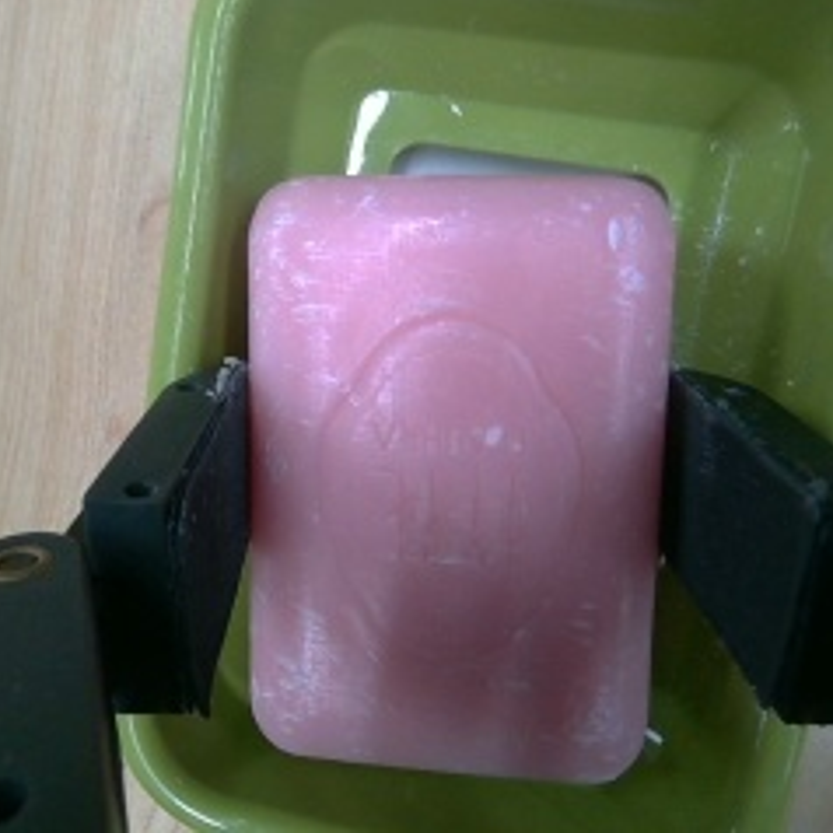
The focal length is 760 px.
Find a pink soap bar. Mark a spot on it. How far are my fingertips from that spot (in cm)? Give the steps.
Where the fingertips would meet: at (443, 464), depth ≈ 11.4 cm
Pink soap bar: at (463, 299), depth ≈ 7.7 cm
Forward = object depth - fingertip depth = 7.7 - 11.4 = -3.7 cm
Right of the fingertips ≈ -0.1 cm
Down from the fingertips ≈ -1.9 cm
Distance = √(forward² + right² + down²) = √((-3.7)² + (-0.1)² + (-1.9)²) = 4.2 cm
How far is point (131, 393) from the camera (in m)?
0.144
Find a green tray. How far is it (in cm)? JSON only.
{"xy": [771, 99], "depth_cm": 10.3}
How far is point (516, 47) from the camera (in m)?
0.107
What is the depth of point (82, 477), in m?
0.147
